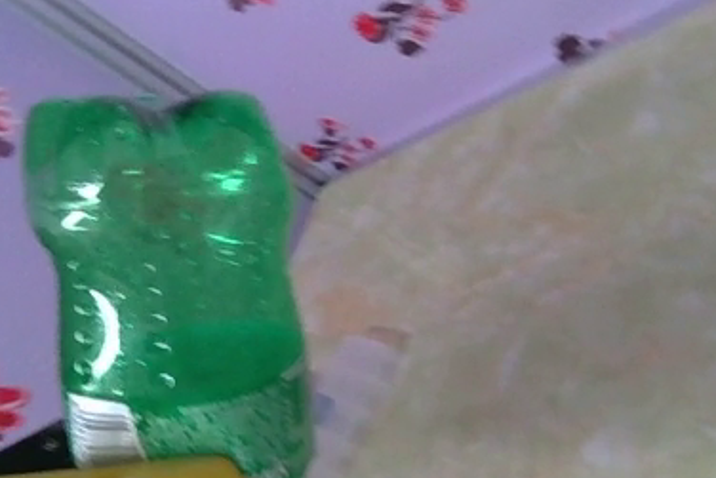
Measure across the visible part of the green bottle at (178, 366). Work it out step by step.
Actual span ~ 5.7 cm
Edges: (62, 378), (303, 354)
Span in the image = sqrt((303 - 62)**2 + (378 - 354)**2) = 242 px
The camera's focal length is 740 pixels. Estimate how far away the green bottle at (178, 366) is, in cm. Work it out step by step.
Depth = focal length * actual span / span in the image = 740 * 5.7 / 242 = 17.4 cm
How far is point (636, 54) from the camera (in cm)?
51.3
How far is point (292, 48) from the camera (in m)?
0.71
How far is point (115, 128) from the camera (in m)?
0.16
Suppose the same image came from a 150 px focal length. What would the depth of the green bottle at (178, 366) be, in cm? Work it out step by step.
Depth = focal length * actual span / span in the image = 150 * 5.7 / 242 = 3.5 cm
